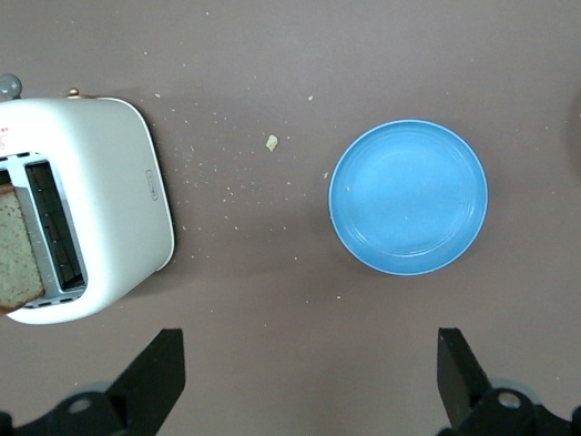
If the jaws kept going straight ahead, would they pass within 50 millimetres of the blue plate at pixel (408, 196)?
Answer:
No.
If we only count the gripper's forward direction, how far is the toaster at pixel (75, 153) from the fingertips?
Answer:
In the pointing direction, the distance still to close between the jaws and the toaster at pixel (75, 153) is 24.1 centimetres.
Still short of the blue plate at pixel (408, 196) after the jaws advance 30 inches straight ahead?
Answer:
No.
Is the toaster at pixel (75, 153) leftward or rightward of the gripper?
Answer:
Relative to my fingers, the toaster at pixel (75, 153) is on my left.
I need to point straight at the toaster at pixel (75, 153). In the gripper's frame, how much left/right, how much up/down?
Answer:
Aligning the claw with the toaster at pixel (75, 153) in the tool frame takes 23.7 centimetres left and 6.1 centimetres up.
